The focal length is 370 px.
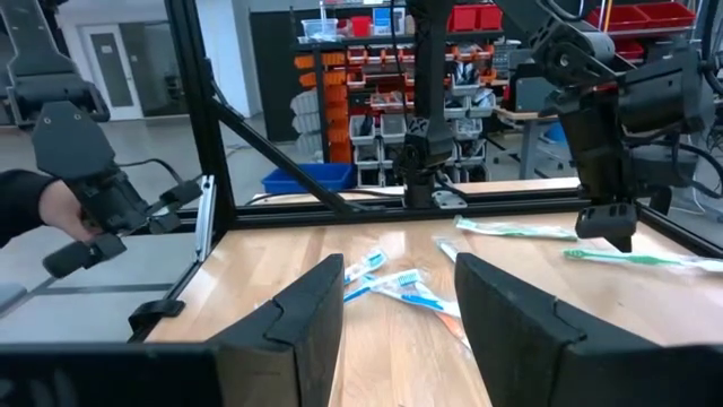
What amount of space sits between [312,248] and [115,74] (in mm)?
5704

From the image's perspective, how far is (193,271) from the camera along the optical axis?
538mm

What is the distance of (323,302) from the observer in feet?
0.242

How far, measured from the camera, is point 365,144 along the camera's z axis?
7.520 feet

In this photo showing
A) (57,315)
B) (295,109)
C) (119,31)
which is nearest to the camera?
(57,315)

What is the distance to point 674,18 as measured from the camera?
4.065m

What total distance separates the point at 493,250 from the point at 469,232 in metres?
0.065

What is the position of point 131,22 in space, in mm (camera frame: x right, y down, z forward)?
(-2990, -2367, 4670)

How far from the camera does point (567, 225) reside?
60.3 centimetres

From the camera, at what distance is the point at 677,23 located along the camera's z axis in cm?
407.0

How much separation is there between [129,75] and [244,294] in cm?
567.3

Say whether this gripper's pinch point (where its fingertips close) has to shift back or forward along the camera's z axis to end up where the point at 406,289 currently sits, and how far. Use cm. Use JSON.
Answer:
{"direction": "forward", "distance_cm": 33.9}

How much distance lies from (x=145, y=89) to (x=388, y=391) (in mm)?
5818

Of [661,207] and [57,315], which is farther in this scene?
[57,315]

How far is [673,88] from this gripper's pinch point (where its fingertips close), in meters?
0.384

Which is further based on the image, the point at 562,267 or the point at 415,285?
the point at 562,267

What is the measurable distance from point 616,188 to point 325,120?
2.291 metres

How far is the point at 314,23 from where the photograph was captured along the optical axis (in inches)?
99.24

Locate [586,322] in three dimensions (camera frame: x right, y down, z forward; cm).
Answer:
(3.9, 2.1, 6.3)

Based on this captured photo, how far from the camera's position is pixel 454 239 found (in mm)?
588

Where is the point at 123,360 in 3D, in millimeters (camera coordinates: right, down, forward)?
(-23, 15, 34)

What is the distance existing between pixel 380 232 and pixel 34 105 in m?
0.463

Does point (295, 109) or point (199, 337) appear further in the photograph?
point (295, 109)

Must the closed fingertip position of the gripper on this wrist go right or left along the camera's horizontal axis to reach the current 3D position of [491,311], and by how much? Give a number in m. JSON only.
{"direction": "right", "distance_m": 0.018}

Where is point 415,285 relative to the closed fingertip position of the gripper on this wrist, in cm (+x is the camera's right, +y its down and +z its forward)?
(5.4, 8.1, 34.4)

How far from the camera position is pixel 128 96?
4.995 metres

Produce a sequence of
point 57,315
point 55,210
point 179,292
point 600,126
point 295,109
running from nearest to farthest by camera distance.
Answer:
point 55,210 < point 600,126 < point 179,292 < point 57,315 < point 295,109
